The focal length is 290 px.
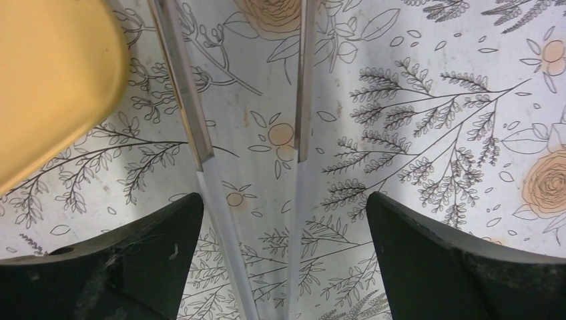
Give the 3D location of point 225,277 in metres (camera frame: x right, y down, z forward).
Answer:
(-0.035, 0.066, 0.166)

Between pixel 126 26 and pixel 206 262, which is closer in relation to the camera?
pixel 126 26

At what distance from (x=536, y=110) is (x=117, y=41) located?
203 mm

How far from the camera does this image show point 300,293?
0.566ft

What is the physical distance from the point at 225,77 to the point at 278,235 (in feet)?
0.288

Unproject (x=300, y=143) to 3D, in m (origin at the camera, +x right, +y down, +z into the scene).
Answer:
(0.008, -0.010, 0.146)

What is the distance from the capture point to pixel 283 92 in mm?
138

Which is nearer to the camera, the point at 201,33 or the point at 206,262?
the point at 201,33

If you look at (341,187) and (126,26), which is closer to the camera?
(126,26)

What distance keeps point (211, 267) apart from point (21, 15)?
146mm

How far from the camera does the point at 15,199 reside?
0.146 meters

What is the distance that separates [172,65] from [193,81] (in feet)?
0.037

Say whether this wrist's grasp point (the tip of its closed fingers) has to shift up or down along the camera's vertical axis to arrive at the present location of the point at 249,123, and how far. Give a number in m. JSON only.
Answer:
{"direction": "up", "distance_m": 0.038}

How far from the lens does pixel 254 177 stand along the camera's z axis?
150 mm

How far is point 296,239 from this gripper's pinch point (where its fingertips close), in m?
0.028

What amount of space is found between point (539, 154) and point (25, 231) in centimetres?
27.9

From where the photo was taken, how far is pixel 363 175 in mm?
153

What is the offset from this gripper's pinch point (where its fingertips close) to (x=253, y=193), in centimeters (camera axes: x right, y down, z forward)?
(-1.6, -0.2, 0.3)

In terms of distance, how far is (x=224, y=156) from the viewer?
146mm

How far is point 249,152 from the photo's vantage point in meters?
0.146

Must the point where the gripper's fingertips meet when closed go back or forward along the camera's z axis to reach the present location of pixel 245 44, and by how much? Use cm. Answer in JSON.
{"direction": "back", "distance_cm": 1.8}

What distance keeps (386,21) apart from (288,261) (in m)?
0.134

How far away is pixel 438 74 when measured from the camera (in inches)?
5.50

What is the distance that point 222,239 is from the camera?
6.27 inches

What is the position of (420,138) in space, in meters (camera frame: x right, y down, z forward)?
(0.070, -0.013, 0.149)
